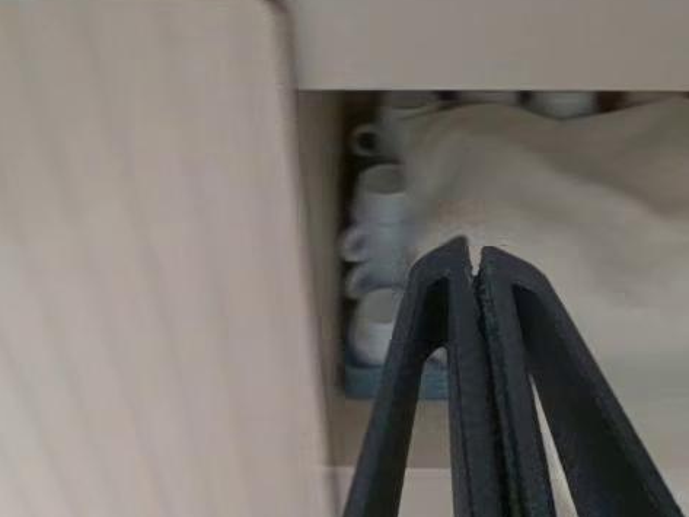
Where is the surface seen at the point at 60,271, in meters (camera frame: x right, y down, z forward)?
(-0.207, 0.010, 0.707)

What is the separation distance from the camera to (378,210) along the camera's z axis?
2.940ft

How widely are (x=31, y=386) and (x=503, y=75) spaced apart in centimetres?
46.5

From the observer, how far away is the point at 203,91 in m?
0.600

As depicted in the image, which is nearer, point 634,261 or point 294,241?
point 294,241

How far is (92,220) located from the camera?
674 millimetres

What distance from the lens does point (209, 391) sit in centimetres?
78.1

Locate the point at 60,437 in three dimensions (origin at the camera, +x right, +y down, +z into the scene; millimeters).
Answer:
(-248, 158, 836)

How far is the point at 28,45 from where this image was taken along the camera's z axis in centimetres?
59.1

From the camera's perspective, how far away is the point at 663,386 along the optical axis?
851 millimetres

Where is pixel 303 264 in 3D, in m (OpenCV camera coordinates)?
(-0.028, 0.005, 0.684)

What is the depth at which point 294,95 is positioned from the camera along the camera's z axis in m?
0.611

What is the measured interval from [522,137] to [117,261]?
0.389 metres

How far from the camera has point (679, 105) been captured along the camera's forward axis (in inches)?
34.80

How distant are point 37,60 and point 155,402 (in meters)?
0.313

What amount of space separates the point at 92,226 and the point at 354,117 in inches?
13.86

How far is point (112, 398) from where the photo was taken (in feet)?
2.611

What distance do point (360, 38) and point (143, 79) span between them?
136mm

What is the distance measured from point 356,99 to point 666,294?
35.6 cm

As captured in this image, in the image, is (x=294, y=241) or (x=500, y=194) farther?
(x=500, y=194)
